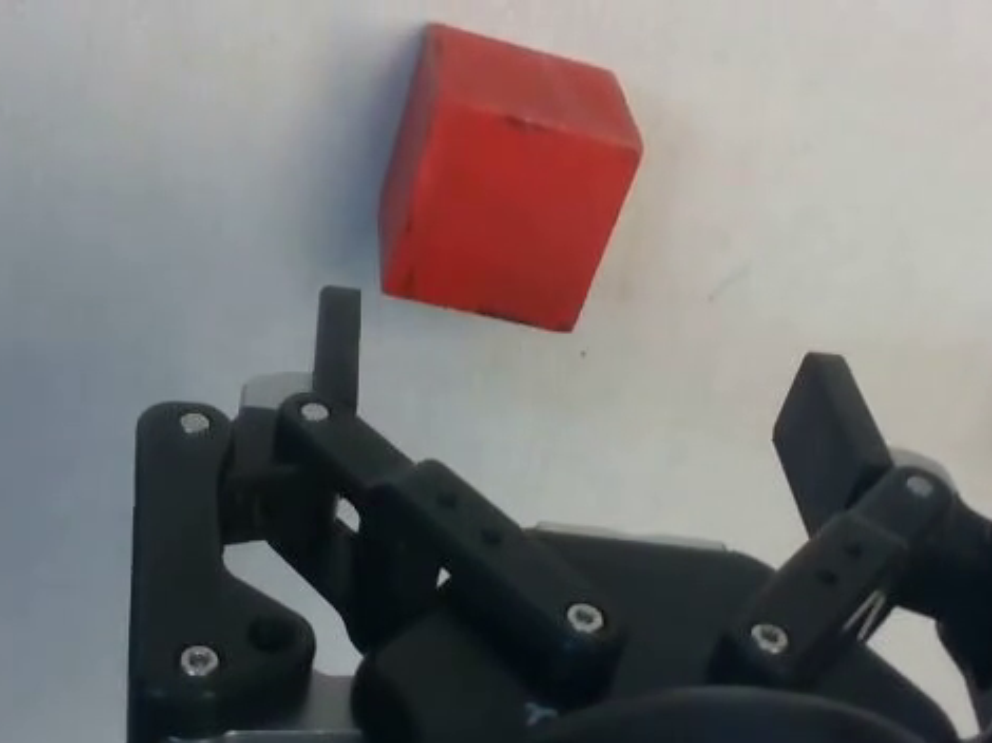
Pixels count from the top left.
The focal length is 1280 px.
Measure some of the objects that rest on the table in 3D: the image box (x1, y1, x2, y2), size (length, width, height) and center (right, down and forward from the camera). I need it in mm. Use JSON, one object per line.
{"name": "red block", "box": [380, 25, 644, 331], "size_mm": [50, 50, 51], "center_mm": [-1, -49, 324]}

